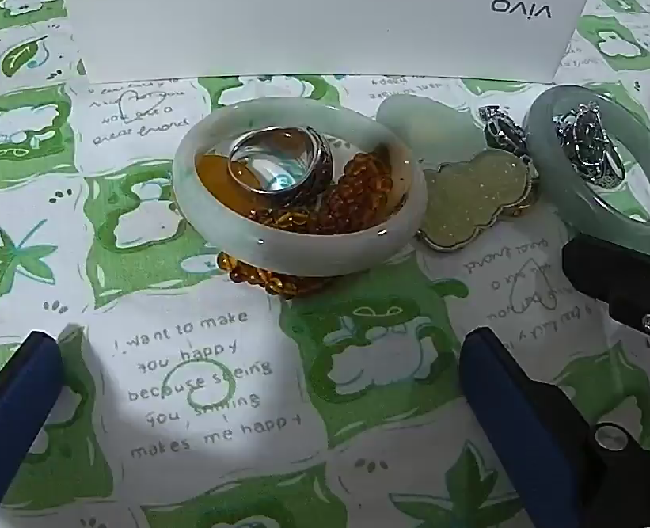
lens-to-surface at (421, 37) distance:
155 mm
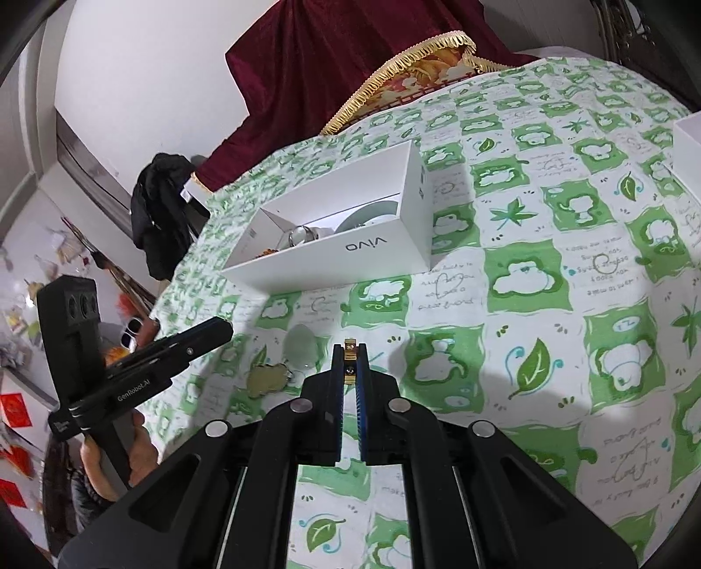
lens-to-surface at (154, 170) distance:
801 mm
